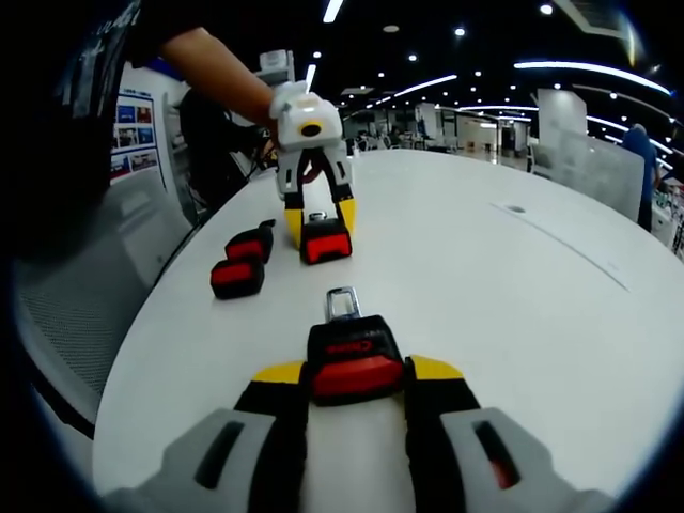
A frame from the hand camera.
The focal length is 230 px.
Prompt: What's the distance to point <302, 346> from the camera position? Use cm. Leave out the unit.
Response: 14.6

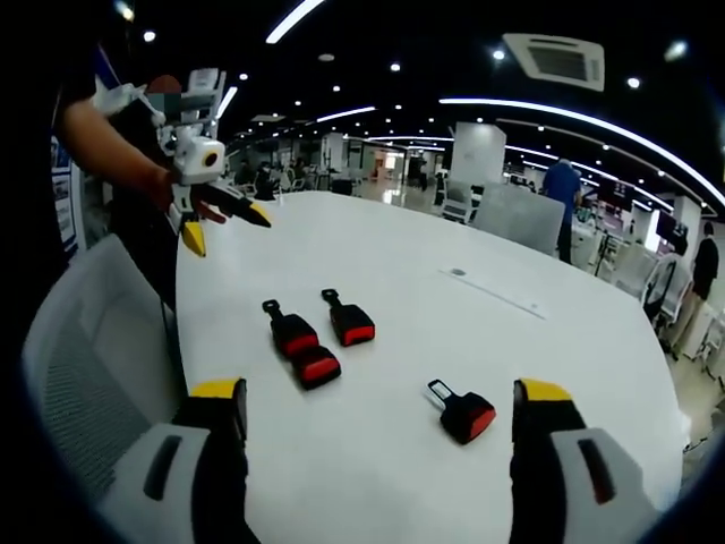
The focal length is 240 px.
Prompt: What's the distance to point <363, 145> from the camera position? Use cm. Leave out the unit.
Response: 561.3

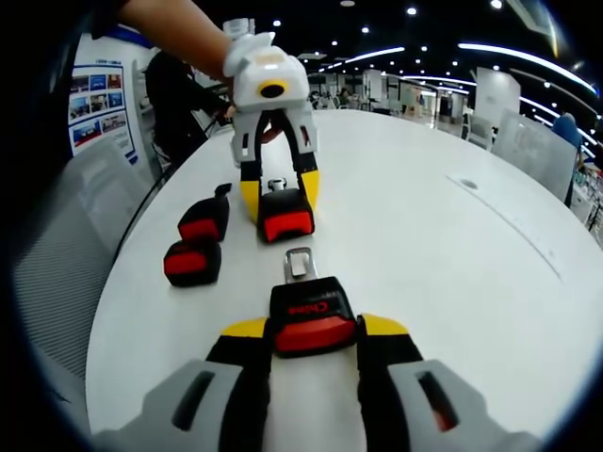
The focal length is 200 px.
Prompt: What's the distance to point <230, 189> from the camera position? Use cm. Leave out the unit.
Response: 29.4

